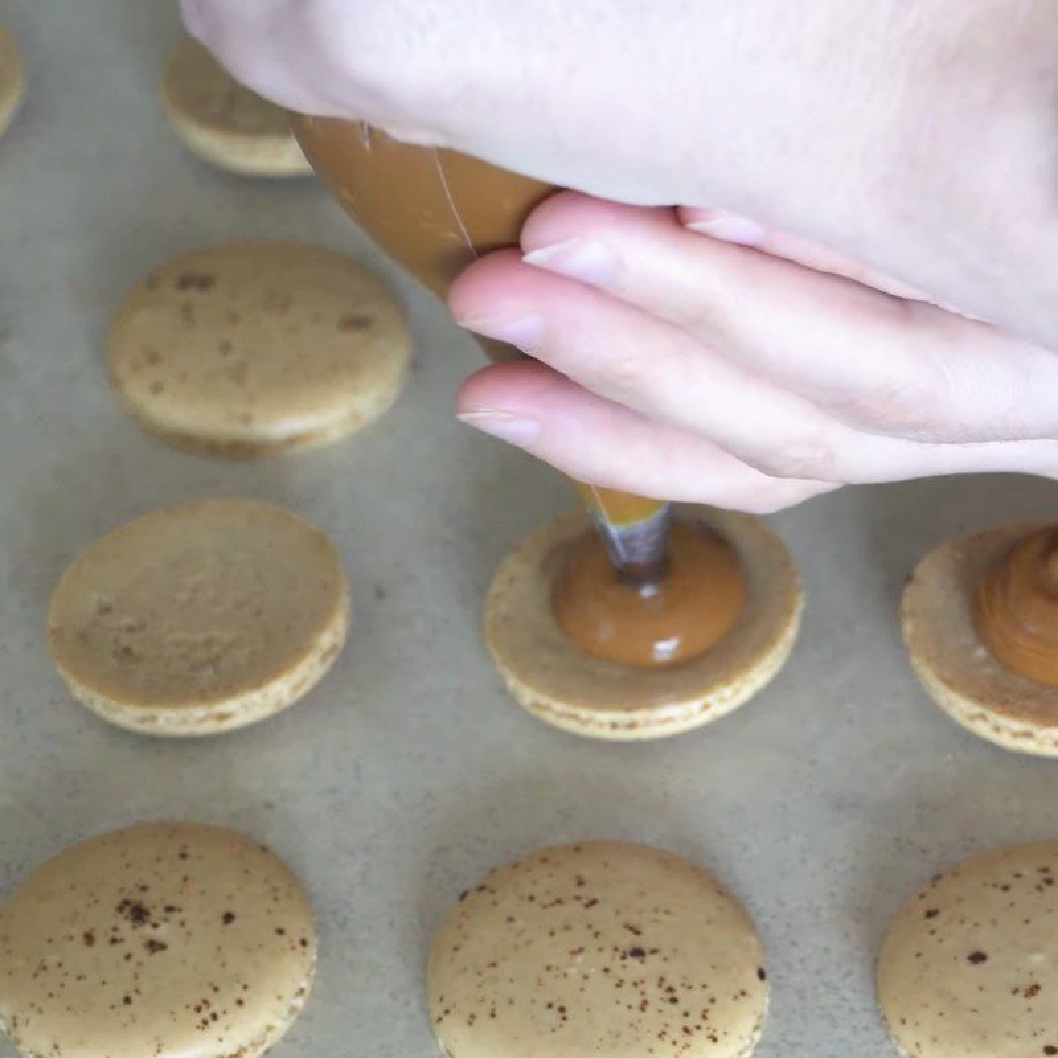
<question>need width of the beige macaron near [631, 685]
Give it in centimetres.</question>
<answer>Looks like 3.9 cm.</answer>
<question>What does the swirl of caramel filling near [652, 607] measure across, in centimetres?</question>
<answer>Somewhere near 2.5 cm.</answer>
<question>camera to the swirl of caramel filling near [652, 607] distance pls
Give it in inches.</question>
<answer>It's about 13.5 in away.</answer>
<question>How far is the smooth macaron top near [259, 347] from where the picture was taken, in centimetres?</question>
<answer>38.1 cm or so.</answer>
